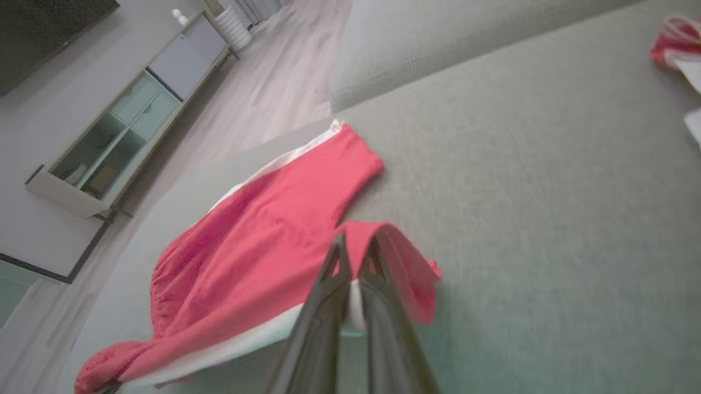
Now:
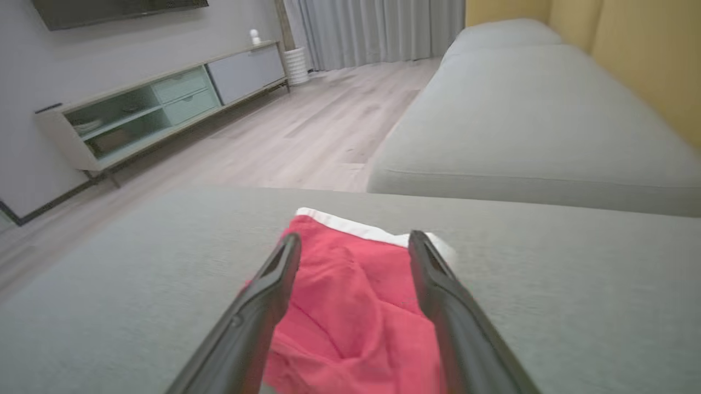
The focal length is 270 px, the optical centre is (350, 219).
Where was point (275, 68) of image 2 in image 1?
[214, 40]
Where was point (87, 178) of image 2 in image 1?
[102, 221]
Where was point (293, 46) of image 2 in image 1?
[221, 8]
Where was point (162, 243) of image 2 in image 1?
[173, 230]
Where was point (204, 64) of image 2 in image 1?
[145, 68]
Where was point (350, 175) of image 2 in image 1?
[325, 116]
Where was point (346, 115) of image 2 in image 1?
[301, 57]
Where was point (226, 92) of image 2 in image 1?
[179, 87]
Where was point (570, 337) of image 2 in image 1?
[494, 153]
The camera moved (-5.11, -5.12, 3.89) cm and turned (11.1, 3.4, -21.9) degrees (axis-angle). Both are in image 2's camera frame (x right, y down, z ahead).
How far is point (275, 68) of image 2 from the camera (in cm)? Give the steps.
Same point in image 1: (214, 40)
Lens distortion: small
With the camera's turn undone = (214, 40) rotated by (-11.1, -3.4, 21.9) degrees = (272, 68)
Parallax in x = 272 - 275 = -3 px, too small to triangulate
Estimated depth: about 268.2 cm
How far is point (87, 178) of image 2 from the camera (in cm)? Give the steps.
Same point in image 1: (102, 221)
Lens distortion: too large to triangulate
Estimated depth: about 176.9 cm
